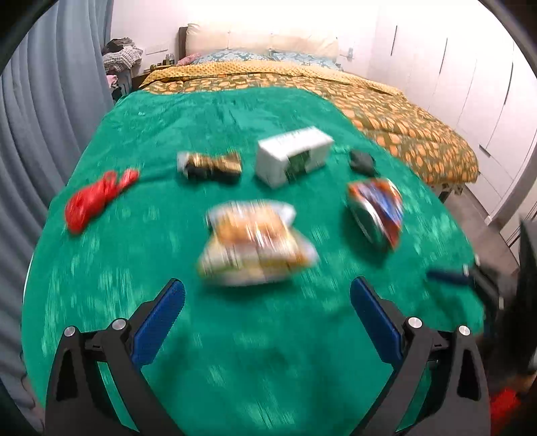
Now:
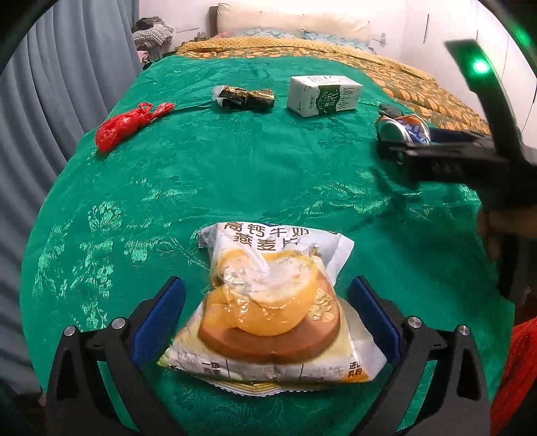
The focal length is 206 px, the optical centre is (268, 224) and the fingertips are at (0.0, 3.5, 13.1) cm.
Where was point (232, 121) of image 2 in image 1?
[199, 199]
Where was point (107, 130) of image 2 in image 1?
[76, 208]
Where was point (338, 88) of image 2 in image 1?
[308, 152]
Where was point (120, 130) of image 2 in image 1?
[88, 209]
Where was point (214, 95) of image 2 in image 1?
[178, 165]
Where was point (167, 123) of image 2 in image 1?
[133, 197]
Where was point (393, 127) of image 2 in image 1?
[366, 213]
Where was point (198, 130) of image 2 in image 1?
[165, 211]
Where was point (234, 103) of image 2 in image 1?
[199, 177]
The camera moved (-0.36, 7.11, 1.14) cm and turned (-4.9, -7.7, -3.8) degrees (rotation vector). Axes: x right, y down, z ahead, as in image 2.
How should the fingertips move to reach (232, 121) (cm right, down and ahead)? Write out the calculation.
Match in image 1: (199, 199)
Lens distortion: too large to triangulate
Estimated depth: about 22.3 cm
Right of the camera: about -4.3 cm
Down from the camera: about -12.4 cm
From the fingertips = (right, down, depth) - fingertips = (-4.3, -12.4, 22.3) - (0.0, 3.5, 13.1) = (-4.3, -15.9, 9.2) cm
Between the fingers? no
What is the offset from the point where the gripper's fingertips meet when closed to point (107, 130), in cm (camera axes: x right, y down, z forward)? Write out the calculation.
Match in image 1: (76, 208)
Lens distortion: too large to triangulate
Estimated depth: about 18.4 cm
Right of the camera: about -20.7 cm
Down from the camera: about -12.2 cm
From the fingertips = (right, down, depth) - fingertips = (-20.7, -12.2, 18.4) - (0.0, 3.5, 13.1) = (-20.7, -15.7, 5.3) cm
Between the fingers? no
